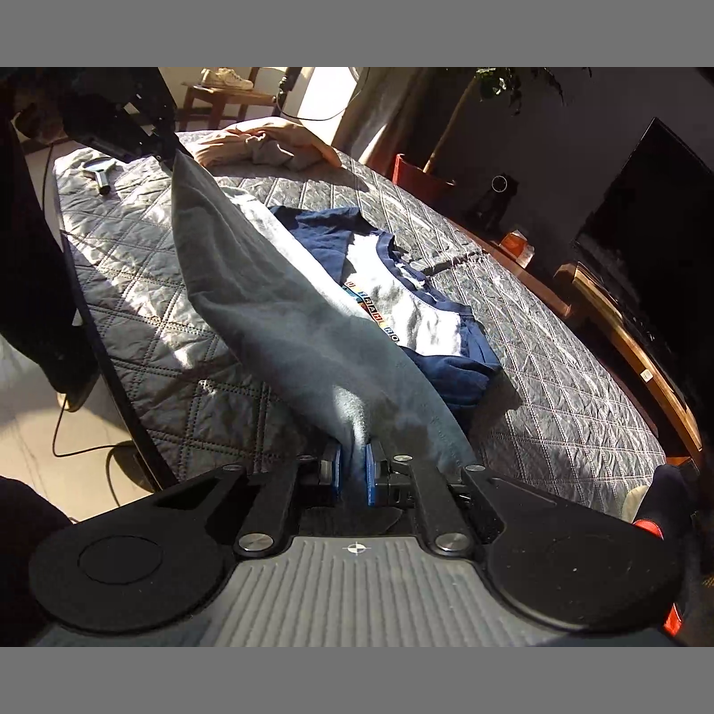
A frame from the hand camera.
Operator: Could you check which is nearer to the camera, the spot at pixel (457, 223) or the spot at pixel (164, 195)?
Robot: The spot at pixel (164, 195) is closer to the camera.
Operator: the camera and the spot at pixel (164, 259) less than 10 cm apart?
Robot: No
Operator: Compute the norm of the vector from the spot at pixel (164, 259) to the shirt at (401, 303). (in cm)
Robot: That's roughly 26.7 cm.
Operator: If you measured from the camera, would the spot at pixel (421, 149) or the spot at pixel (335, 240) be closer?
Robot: The spot at pixel (335, 240) is closer.
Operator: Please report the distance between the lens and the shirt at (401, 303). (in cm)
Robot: Its depth is about 37.9 cm.
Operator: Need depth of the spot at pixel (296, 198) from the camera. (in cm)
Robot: The depth is 46.8 cm.
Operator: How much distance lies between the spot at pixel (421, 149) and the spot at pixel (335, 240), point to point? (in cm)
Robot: I get 109.5 cm.
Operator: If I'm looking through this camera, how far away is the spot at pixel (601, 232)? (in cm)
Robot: Around 82.4 cm.
